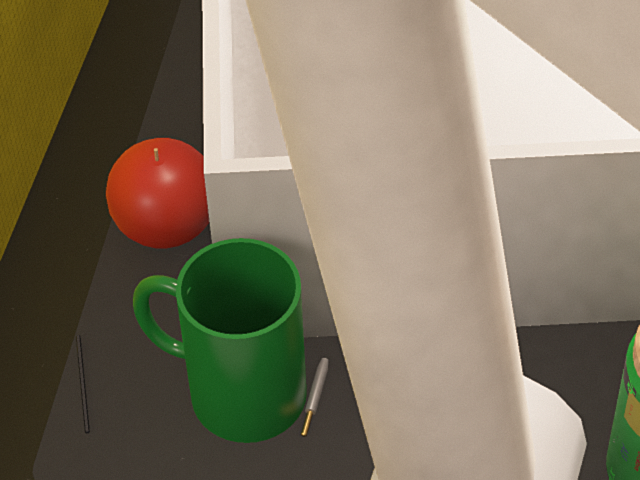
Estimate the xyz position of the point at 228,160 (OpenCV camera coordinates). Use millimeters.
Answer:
(-53, -46, 1039)

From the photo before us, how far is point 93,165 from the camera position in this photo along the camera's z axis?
81.75 inches

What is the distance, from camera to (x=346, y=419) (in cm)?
112.8

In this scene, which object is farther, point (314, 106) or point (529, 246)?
point (529, 246)

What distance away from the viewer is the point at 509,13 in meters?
0.59

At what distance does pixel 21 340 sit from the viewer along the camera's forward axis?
1926 millimetres

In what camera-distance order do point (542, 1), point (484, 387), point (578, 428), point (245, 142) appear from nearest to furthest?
1. point (542, 1)
2. point (484, 387)
3. point (578, 428)
4. point (245, 142)

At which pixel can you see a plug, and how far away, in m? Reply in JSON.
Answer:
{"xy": [315, 394], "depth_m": 1.132}

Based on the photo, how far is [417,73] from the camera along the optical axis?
68.5cm

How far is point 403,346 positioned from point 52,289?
47.61 inches

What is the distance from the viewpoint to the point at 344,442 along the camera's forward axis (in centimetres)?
111.8

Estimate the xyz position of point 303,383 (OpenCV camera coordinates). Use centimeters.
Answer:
(-1.0, 9.0, 111.6)

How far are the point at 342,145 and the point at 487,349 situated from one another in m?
0.16

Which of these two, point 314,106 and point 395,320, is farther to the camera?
point 395,320

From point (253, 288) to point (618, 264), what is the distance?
229mm

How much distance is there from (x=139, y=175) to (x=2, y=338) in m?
0.81

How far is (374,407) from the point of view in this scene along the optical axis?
86.0 centimetres

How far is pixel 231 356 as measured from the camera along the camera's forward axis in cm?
104.4
